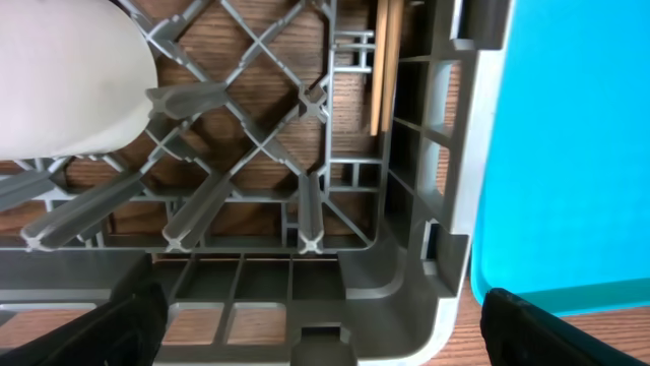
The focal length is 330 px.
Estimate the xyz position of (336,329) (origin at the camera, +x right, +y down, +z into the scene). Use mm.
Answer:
(5, 72, 162)

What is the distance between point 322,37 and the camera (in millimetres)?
189

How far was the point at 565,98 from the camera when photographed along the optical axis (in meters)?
0.21

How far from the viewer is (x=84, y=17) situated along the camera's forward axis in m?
0.12

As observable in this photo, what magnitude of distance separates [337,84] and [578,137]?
0.551 feet

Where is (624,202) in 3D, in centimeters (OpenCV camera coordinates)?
(21.9, 1.4, 23.9)

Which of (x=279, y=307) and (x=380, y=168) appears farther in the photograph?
(x=380, y=168)

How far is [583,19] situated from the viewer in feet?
0.65

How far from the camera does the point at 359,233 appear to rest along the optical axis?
21.5 cm

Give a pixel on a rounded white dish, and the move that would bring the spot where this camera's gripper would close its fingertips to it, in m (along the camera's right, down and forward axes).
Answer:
[61,81], offset (-0.087, -0.068, 0.013)

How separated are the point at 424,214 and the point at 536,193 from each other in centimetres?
13.4

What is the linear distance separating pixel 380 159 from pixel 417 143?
0.04 m

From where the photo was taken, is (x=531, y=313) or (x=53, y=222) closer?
(x=531, y=313)

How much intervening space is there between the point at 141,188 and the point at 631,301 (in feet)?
1.18

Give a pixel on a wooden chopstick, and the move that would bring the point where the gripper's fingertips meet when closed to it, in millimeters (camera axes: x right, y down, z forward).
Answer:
(379, 66), offset (29, -96, 80)

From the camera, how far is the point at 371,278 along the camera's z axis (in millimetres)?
192

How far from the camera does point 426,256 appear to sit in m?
0.15

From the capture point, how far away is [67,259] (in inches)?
7.82
